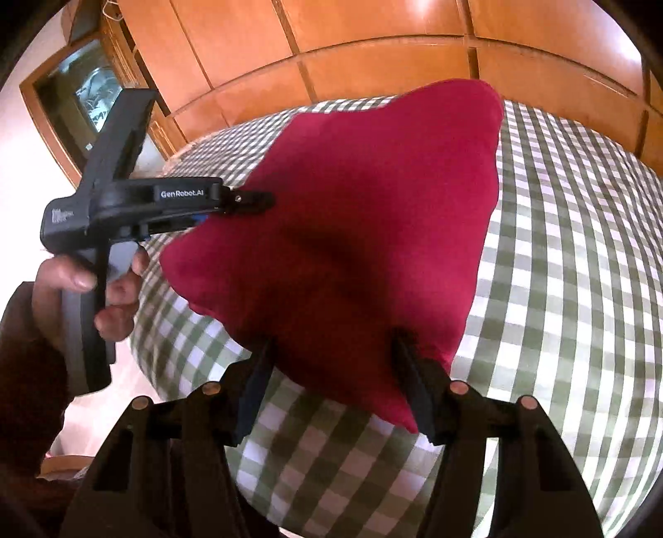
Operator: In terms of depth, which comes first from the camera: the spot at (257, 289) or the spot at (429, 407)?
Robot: the spot at (429, 407)
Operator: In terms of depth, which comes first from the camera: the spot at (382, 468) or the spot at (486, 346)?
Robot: the spot at (382, 468)
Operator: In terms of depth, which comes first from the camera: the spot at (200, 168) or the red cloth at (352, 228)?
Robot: the red cloth at (352, 228)
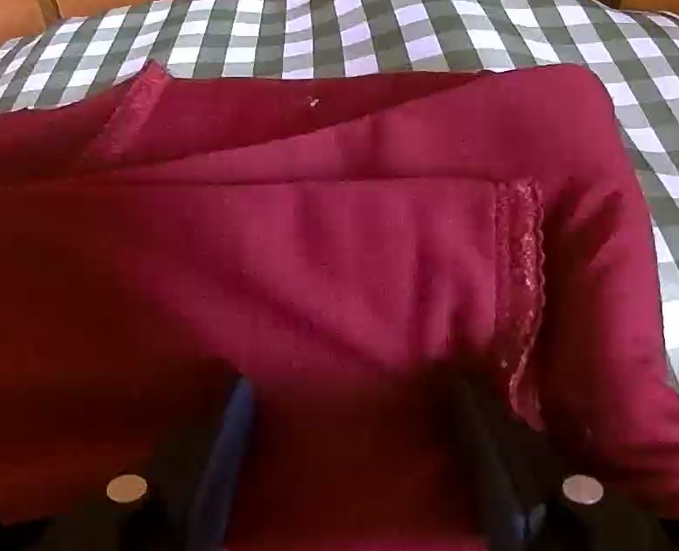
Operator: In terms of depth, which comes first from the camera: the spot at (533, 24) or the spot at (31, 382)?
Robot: the spot at (31, 382)
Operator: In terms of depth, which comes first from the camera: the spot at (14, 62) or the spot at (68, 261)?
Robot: the spot at (68, 261)
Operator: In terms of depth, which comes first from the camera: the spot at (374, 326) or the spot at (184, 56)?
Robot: the spot at (374, 326)
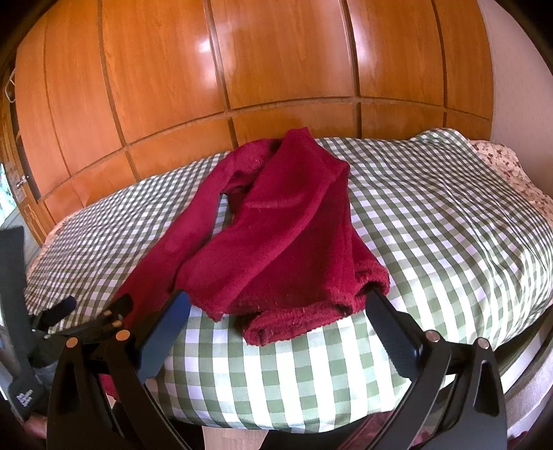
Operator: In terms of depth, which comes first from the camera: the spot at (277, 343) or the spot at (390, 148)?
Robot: the spot at (277, 343)
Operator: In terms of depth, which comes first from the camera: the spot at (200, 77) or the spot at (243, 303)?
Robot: the spot at (243, 303)
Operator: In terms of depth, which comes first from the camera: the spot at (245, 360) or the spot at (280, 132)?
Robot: the spot at (245, 360)
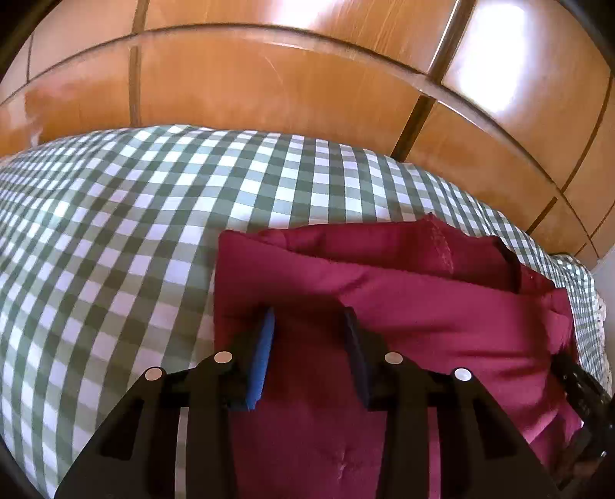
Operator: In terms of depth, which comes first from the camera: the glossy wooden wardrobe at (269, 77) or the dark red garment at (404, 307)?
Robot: the dark red garment
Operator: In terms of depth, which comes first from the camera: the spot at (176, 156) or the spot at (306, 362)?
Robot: the spot at (306, 362)
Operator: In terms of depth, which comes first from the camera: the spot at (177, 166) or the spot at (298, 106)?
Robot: the spot at (177, 166)
